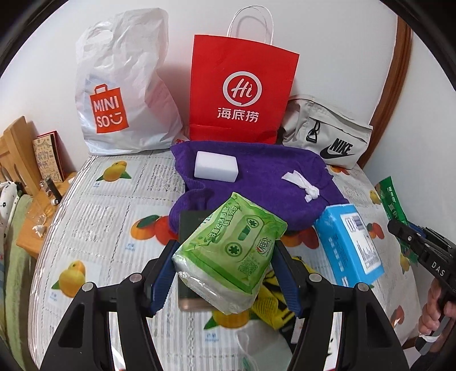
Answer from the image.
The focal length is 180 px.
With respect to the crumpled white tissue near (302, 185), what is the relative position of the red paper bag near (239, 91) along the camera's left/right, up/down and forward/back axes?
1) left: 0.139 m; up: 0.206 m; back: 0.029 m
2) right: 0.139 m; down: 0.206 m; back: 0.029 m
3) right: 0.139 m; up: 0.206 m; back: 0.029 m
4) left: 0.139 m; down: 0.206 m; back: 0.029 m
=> 1
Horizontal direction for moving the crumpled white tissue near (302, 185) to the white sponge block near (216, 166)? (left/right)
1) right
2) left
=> 2
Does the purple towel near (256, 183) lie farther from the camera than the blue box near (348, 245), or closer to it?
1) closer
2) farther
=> 2
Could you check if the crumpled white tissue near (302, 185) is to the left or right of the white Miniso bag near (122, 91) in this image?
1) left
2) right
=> 2
